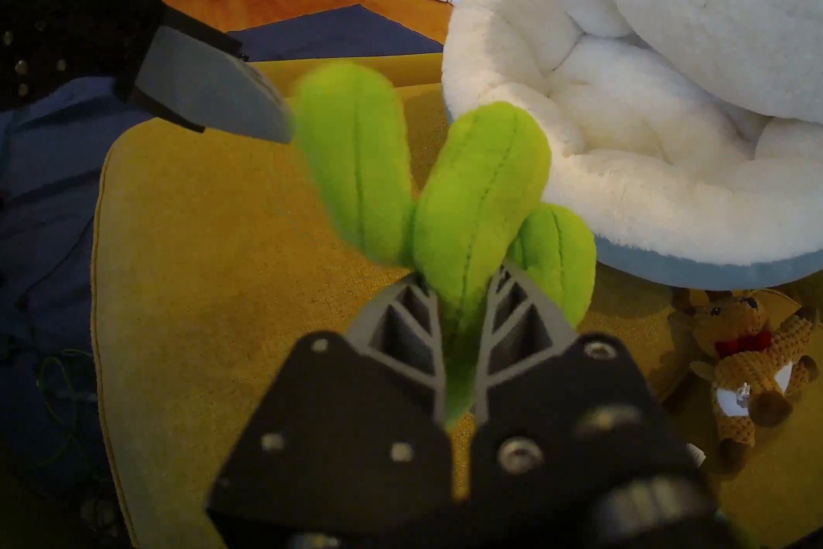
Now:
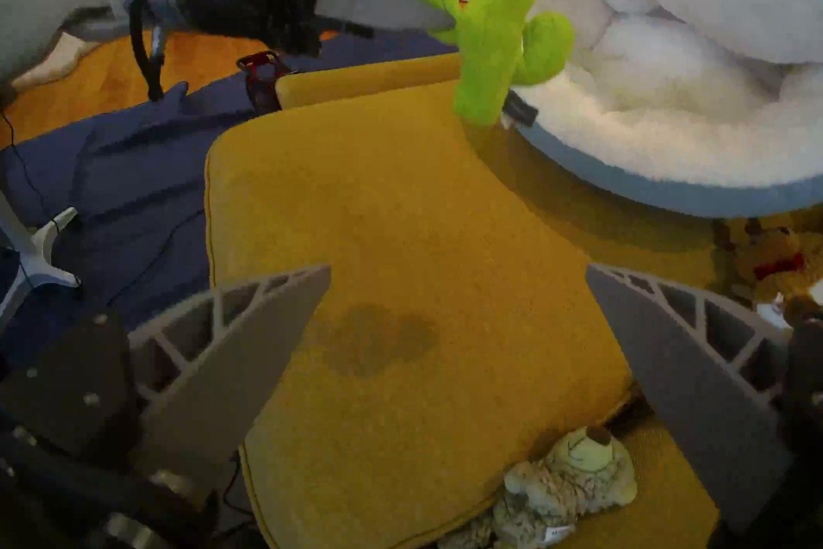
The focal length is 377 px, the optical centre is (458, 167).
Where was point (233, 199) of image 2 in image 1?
[121, 218]
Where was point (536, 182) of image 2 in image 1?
hidden
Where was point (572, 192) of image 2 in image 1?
hidden
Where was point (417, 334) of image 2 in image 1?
hidden
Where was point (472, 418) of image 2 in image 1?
hidden
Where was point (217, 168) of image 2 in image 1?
[113, 174]
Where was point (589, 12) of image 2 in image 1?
[557, 30]
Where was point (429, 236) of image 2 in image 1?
[347, 290]
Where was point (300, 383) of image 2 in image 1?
[180, 471]
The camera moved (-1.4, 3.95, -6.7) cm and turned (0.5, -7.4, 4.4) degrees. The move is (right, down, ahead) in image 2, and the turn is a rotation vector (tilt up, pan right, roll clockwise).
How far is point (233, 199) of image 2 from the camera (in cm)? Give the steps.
Match in image 1: (121, 218)
Lens distortion: too large to triangulate
Estimated depth ≈ 43.5 cm
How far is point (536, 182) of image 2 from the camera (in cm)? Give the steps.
Match in image 1: hidden, so can't triangulate
Estimated depth ≈ 45.5 cm
